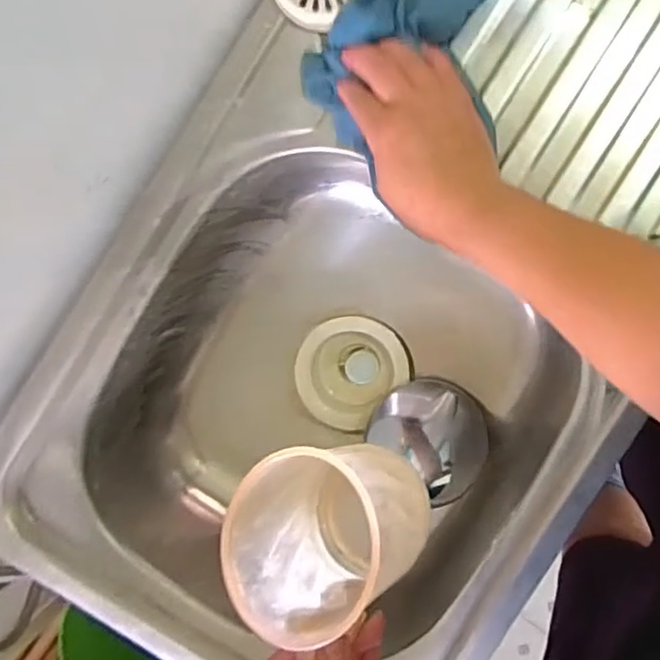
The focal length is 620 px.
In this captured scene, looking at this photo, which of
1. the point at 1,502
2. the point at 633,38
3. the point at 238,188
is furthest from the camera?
the point at 1,502

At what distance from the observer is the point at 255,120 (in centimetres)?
46.0

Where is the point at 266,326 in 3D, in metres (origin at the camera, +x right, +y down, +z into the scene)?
(-0.051, -0.008, 0.597)

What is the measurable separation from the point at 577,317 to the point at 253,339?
0.337 m

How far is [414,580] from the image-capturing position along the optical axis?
0.553m

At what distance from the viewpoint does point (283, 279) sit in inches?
23.08

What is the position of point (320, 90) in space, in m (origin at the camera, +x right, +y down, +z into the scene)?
(-0.006, -0.171, 0.434)

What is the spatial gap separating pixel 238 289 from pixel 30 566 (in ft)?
0.799

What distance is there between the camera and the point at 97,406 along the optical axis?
538 mm

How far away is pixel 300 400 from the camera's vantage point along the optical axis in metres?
0.611

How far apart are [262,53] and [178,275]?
182 millimetres

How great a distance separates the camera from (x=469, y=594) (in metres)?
0.488

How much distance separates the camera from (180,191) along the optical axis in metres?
0.479

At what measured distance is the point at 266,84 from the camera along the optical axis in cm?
45.0

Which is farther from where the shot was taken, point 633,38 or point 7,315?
point 7,315

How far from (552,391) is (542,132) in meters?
0.231

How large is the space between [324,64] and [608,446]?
34.2cm

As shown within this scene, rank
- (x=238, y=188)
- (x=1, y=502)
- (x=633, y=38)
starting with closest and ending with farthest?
(x=633, y=38)
(x=238, y=188)
(x=1, y=502)

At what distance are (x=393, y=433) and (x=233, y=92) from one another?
0.320 metres

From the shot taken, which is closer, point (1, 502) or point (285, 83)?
point (285, 83)

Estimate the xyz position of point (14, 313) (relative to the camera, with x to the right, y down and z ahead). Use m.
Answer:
(-0.227, -0.020, 0.542)

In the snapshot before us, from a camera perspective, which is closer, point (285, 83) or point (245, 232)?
point (285, 83)

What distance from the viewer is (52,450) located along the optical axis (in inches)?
21.49
